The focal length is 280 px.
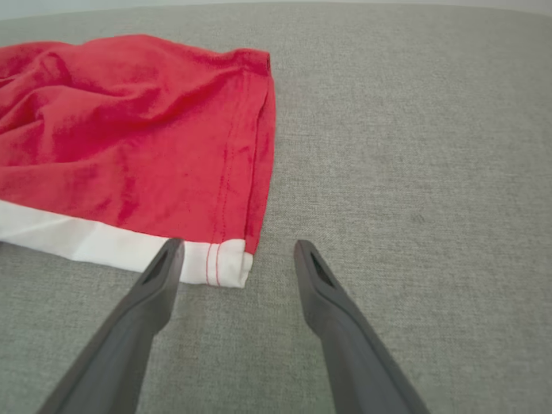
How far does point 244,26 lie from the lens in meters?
0.25

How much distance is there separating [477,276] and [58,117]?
0.702 ft

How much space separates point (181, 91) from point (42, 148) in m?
0.08

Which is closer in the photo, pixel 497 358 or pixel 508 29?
pixel 497 358

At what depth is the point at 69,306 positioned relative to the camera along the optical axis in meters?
0.12

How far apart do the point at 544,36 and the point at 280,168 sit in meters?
0.31

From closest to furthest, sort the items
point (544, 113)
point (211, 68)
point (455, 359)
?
point (455, 359) → point (211, 68) → point (544, 113)

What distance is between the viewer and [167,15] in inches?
10.83

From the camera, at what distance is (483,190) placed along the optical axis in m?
0.16

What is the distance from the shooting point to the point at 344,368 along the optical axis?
6.9 centimetres

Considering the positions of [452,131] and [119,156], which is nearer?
[119,156]

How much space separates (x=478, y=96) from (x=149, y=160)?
0.22 meters

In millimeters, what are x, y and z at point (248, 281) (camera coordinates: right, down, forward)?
(-13, 33, 127)

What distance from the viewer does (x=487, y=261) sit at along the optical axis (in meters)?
0.14

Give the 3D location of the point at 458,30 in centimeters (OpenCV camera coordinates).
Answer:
(16.4, -15.9, 26.9)

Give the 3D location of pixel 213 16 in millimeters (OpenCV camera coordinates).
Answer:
(-62, -190, 272)

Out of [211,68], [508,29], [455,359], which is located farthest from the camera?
[508,29]

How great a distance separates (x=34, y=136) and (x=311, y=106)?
15.8cm

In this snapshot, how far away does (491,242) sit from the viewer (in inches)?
5.73

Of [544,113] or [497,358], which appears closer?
[497,358]

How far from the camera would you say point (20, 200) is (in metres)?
0.11

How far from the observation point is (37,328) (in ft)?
0.37

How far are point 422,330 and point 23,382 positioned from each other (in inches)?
6.57
